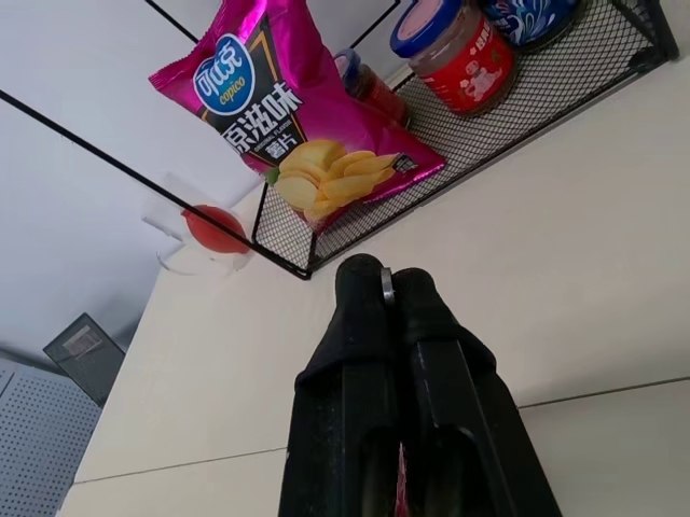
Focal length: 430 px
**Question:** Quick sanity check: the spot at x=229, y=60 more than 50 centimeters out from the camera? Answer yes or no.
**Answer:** No

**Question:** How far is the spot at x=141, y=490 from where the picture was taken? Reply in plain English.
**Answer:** Depth: 44.1 centimeters.

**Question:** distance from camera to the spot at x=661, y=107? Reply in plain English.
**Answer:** About 21.9 centimeters from the camera.

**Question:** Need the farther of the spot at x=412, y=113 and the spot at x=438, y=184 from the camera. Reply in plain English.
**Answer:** Looks like the spot at x=412, y=113.

